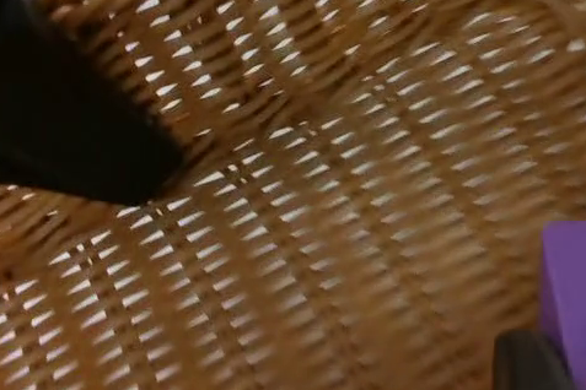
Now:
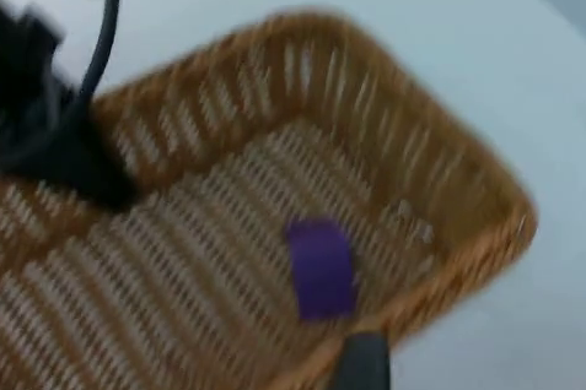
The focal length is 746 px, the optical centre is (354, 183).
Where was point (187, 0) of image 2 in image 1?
out of view
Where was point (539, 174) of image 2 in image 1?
out of view
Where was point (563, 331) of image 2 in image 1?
out of view
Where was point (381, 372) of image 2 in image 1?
on the gripper
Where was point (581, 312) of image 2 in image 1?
out of view
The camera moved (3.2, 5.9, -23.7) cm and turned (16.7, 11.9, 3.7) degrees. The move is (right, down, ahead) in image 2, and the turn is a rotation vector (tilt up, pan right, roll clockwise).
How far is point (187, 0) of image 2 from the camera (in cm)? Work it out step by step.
Same point in image 1: out of view, so can't triangulate
Depth ≈ 73.7 cm
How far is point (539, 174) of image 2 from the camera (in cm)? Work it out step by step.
Same point in image 1: out of view, so can't triangulate
Depth ≈ 65.0 cm
